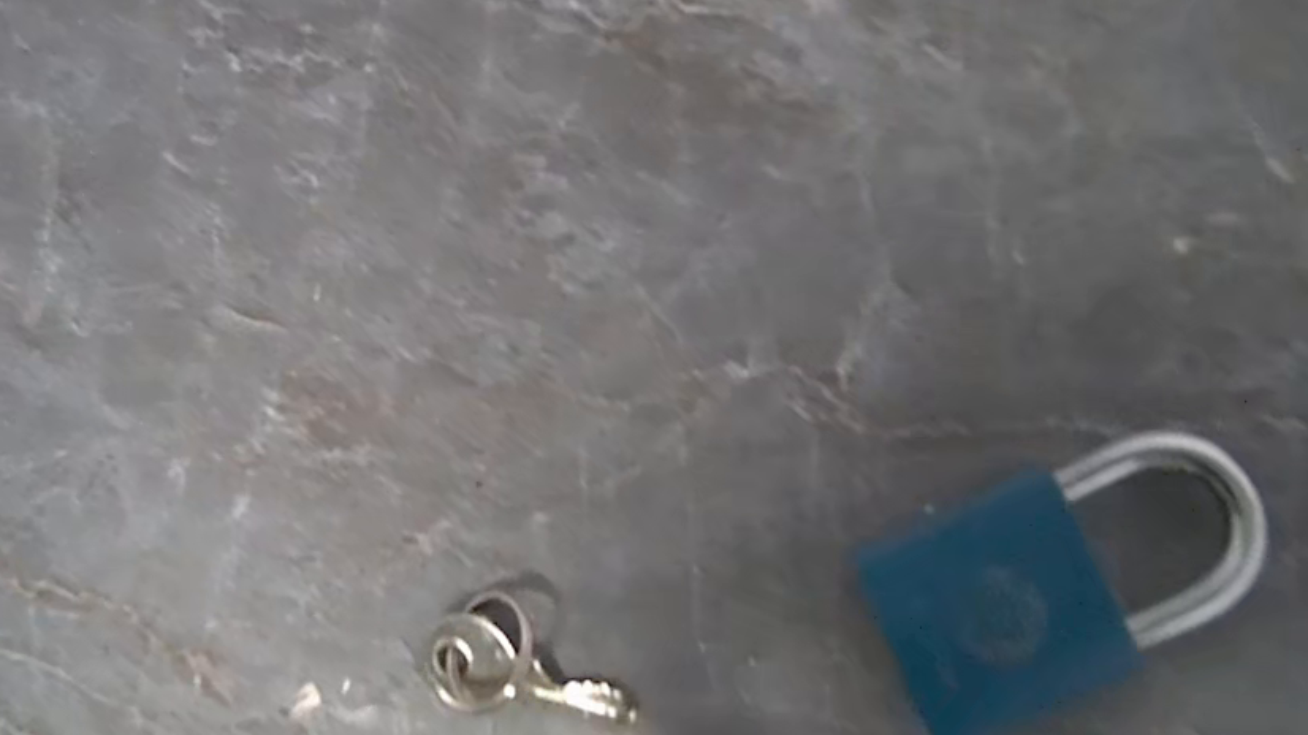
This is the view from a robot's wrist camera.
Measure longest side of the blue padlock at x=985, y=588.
1.7 in
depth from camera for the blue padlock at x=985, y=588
4.7 in
